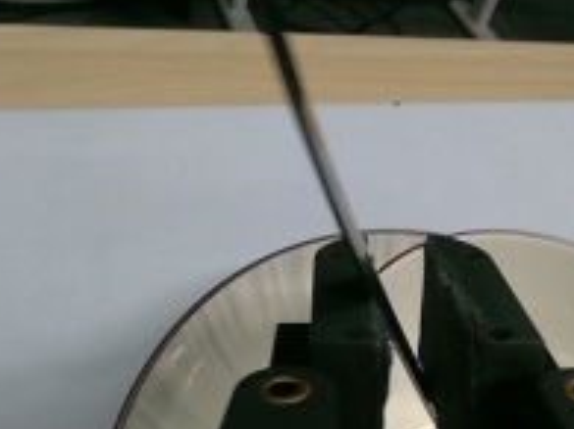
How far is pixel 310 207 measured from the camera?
26.3 centimetres

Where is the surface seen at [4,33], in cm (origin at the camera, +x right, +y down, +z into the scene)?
(-14.0, -9.0, 33.8)

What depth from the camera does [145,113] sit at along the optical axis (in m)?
0.28

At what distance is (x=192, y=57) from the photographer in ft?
1.17

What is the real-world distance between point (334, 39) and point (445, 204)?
16.3 centimetres

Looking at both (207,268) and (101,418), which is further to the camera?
(207,268)

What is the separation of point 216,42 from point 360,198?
0.15 m

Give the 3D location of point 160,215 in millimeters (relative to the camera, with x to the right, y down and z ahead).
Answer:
(-46, 1, 242)

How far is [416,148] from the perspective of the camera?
1.001ft

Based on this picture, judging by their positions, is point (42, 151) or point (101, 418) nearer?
point (101, 418)

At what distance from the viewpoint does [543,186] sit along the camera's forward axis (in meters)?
0.30

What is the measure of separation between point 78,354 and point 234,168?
0.337 ft

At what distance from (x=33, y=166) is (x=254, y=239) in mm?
86

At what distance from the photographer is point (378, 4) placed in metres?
1.82

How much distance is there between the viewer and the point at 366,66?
385mm

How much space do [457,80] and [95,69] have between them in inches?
8.28

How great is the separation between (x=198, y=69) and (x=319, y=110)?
0.08 meters

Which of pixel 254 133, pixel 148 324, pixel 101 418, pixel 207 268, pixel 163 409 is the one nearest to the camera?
pixel 163 409

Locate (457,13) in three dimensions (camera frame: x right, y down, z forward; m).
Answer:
(0.504, -0.590, 1.869)

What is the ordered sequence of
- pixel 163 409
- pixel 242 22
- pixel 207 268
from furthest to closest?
pixel 242 22 → pixel 207 268 → pixel 163 409

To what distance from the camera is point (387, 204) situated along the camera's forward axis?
27.4 centimetres

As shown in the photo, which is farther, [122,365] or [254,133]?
[254,133]

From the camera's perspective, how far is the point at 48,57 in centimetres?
33.1
